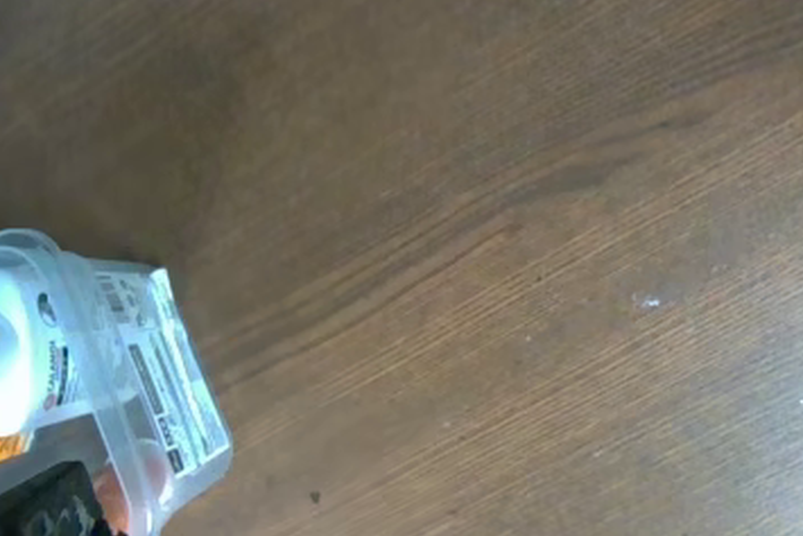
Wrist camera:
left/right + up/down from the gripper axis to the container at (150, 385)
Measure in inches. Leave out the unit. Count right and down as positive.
[-4.9, 4.3]
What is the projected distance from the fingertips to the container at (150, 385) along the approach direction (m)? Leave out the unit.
0.175
